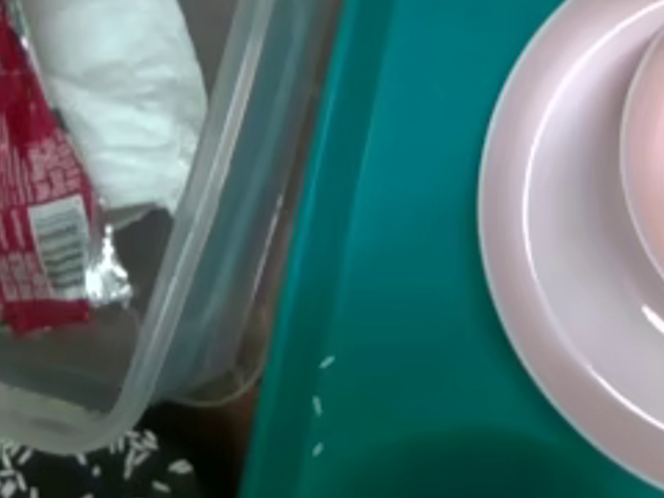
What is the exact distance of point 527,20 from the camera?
30.6 centimetres

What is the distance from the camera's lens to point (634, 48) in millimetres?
291

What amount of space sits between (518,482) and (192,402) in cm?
11.3

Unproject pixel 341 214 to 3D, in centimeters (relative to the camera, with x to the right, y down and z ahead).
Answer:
(0.4, -1.3, 31.5)

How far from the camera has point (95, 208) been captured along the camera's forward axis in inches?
11.59

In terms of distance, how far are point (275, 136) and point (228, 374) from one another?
0.273ft

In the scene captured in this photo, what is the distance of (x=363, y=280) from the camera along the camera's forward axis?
0.32m

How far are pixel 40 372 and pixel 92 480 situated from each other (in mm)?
54

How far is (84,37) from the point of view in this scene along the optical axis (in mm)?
318

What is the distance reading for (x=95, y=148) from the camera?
0.30 metres

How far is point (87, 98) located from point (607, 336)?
0.19 metres

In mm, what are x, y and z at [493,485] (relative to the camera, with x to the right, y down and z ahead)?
(53, 77, 299)

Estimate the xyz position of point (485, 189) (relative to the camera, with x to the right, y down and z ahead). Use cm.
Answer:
(5.0, -1.9, 28.7)

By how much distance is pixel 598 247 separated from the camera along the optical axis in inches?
11.46

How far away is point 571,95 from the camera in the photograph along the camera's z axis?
29.2 cm

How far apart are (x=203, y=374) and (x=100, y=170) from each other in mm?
76

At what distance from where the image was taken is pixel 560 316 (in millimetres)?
290

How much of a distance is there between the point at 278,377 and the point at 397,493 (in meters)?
0.06
